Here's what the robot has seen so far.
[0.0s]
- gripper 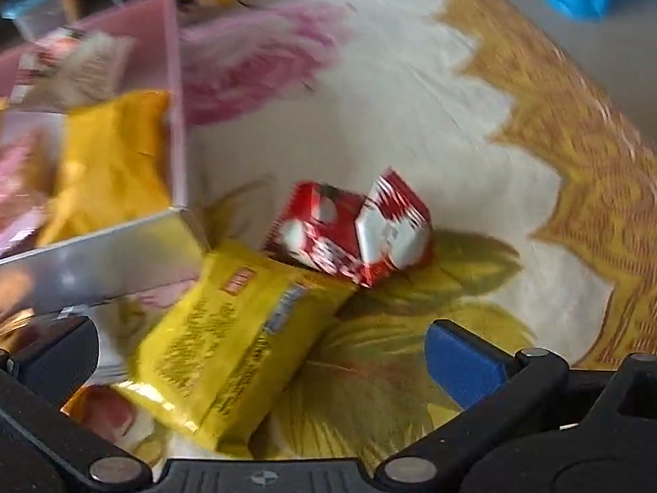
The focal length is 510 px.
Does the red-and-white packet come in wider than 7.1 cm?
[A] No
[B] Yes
[A]
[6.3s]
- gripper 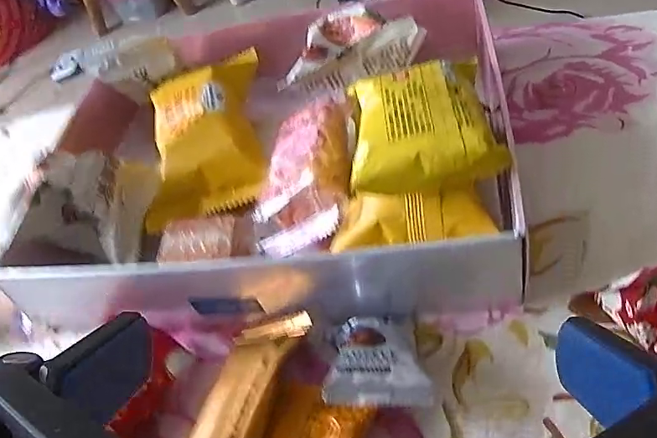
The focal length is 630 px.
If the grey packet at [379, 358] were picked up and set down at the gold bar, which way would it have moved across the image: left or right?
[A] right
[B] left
[B]
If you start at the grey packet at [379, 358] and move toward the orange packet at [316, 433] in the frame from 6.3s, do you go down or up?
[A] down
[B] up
[A]
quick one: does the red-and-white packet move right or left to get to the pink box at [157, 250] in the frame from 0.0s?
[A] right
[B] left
[B]
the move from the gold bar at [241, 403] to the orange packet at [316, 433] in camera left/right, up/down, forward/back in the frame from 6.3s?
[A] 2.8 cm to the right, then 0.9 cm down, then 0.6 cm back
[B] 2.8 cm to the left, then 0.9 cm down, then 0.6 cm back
[A]
